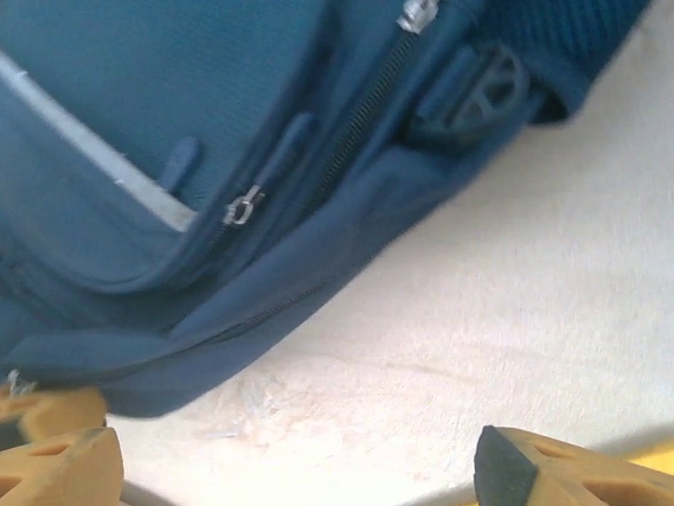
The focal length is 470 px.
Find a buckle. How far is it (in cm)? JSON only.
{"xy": [482, 85], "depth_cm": 13.2}
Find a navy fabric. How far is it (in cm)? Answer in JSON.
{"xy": [159, 343], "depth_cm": 16.3}
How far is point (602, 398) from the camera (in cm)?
15.9
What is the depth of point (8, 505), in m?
0.063
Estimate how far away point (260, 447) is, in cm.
23.8
